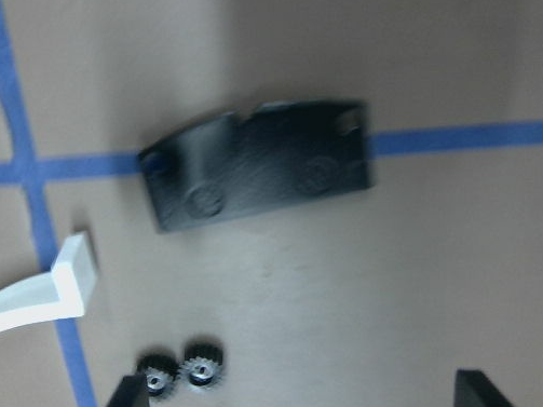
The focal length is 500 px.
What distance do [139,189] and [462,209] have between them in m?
0.14

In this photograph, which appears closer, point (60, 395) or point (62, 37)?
point (62, 37)

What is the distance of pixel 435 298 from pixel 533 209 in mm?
57

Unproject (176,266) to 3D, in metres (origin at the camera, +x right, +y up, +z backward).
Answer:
(-0.042, -0.028, -0.221)

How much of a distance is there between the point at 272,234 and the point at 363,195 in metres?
0.04

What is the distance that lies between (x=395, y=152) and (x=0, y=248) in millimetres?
173

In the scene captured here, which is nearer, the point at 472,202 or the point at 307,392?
the point at 472,202

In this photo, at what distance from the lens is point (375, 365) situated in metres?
0.25

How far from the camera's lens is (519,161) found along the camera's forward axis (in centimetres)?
20.8

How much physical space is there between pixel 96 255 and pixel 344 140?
0.12m

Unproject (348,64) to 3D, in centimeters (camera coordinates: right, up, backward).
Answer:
(2.9, 5.3, -19.0)

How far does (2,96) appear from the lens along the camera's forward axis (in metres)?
0.19

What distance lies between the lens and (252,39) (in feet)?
0.60

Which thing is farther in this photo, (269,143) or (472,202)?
(472,202)

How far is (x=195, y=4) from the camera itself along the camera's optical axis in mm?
179

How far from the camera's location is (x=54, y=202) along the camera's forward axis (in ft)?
0.68

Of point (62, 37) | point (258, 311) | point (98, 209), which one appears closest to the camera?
point (62, 37)

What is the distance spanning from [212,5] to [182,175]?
63 millimetres

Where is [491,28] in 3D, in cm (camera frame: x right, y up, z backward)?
(8.1, 6.5, -18.7)

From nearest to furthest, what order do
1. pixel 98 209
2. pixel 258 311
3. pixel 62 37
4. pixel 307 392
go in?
1. pixel 62 37
2. pixel 98 209
3. pixel 258 311
4. pixel 307 392

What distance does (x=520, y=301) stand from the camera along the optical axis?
236 millimetres

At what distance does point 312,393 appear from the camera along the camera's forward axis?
9.97 inches

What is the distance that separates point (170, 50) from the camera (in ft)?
0.61
